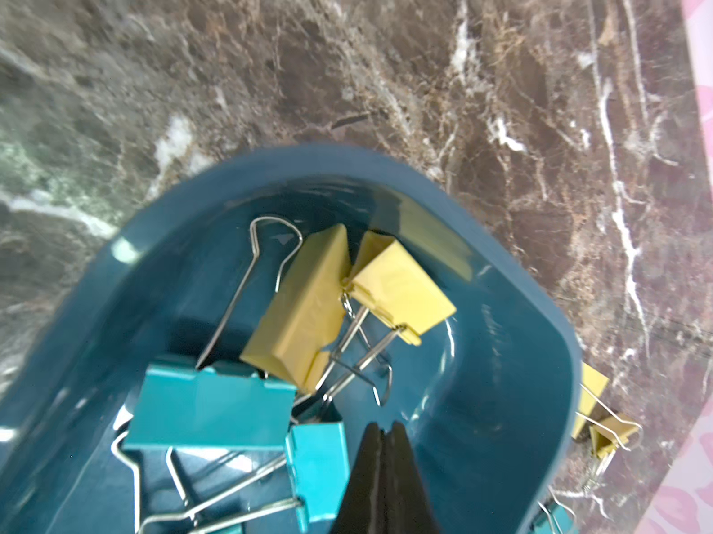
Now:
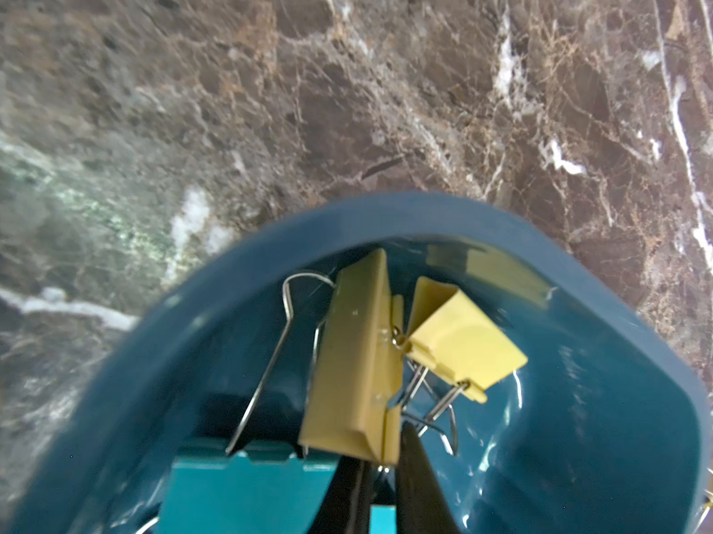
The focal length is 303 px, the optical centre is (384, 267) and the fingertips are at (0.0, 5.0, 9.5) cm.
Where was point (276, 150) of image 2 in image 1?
[255, 92]
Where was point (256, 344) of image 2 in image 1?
[225, 276]
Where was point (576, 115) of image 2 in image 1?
[520, 99]
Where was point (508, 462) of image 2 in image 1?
[438, 408]
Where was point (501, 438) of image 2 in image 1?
[435, 388]
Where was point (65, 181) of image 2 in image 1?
[57, 92]
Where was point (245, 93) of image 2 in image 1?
[229, 35]
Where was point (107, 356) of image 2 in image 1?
[89, 260]
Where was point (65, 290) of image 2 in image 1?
[53, 194]
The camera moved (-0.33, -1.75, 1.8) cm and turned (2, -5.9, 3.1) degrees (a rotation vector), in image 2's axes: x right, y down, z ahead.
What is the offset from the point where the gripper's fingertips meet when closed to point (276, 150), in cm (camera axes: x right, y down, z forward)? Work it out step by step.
Match in image 1: (255, 92)
Lens distortion: small, but non-square pixels can throw off triangulation
Depth by eye ≈ 9.3 cm
Right of the camera ≈ -3.3 cm
Down from the camera ≈ -3.4 cm
Offset = (right, down, depth) - fingertips = (-3.3, -3.4, 9.3) - (0.0, 5.0, 9.5) = (-3.3, -8.4, -0.2) cm
Would the fingertips close on that exact spot? no
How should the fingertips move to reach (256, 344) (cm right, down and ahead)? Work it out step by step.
Match in image 1: (225, 276)
Lens distortion: small, but non-square pixels can throw off triangulation
Depth by eye ≈ 9.4 cm
Right of the camera ≈ -4.0 cm
Down from the camera ≈ 2.2 cm
Offset = (right, down, depth) - fingertips = (-4.0, 2.2, 9.4) - (0.0, 5.0, 9.5) = (-4.0, -2.8, -0.1) cm
Would the fingertips close on that exact spot? no
